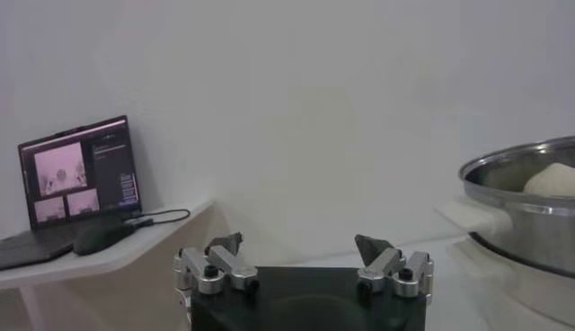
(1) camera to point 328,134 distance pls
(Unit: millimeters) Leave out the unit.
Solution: 700
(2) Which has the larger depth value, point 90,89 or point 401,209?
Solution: point 90,89
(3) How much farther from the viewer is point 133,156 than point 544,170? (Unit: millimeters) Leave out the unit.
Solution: 358
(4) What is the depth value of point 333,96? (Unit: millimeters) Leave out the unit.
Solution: 687
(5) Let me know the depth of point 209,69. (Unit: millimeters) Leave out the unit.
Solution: 734
